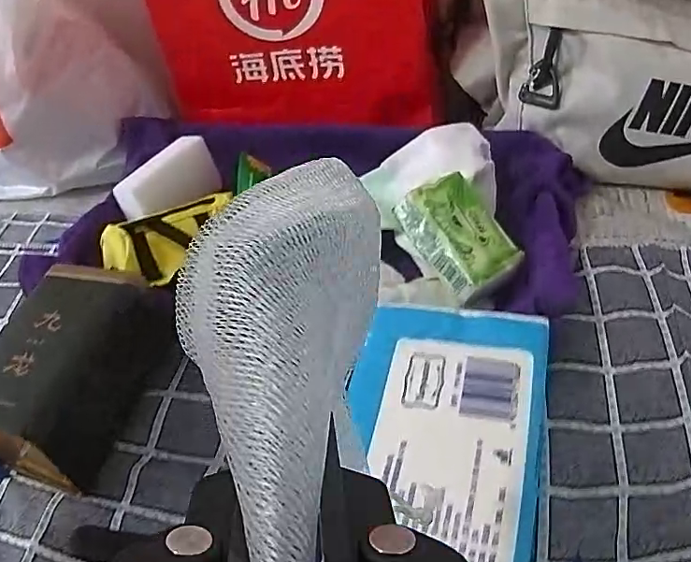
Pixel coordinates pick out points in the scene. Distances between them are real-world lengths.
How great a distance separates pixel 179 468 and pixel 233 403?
0.233 m

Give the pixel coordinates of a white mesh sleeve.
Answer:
[280, 335]

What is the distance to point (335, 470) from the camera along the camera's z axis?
0.097 metres

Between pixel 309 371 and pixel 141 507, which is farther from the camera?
pixel 141 507

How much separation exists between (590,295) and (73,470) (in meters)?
0.328

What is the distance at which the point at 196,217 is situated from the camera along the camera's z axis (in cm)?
41.4

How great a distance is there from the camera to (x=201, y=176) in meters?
0.446

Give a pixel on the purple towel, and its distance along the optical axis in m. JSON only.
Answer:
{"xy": [543, 223], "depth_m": 0.363}

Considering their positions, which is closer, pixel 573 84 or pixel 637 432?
pixel 637 432

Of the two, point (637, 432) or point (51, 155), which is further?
point (51, 155)

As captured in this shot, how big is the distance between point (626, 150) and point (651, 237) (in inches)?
2.82

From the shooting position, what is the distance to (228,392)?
9.0cm

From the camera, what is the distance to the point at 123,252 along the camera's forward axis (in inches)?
14.28

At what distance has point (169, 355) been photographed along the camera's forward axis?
0.354 m

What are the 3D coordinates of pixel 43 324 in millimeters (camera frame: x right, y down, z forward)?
(-172, 26, 298)

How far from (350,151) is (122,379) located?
263 millimetres

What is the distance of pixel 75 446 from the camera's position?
272 millimetres

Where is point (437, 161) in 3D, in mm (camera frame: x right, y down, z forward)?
(63, -81, 386)

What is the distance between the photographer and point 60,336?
0.950 ft
